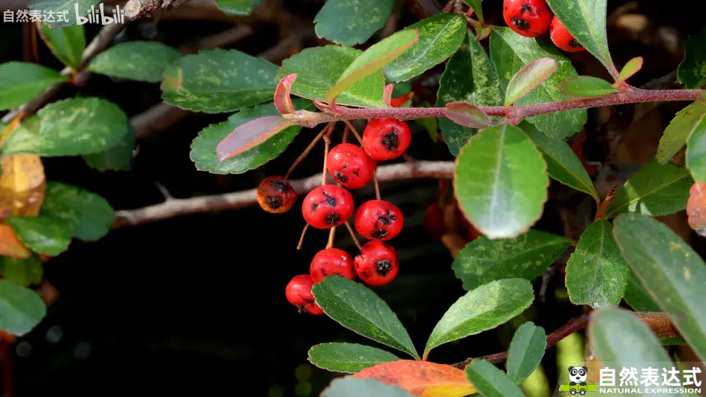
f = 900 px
Question: need width of the serrated leaf at (468, 88)
Answer: 0.3 inches

Question: How far should the jaws open to grab the cluster of red berries at (341, 210)?
Answer: 0.8 inches

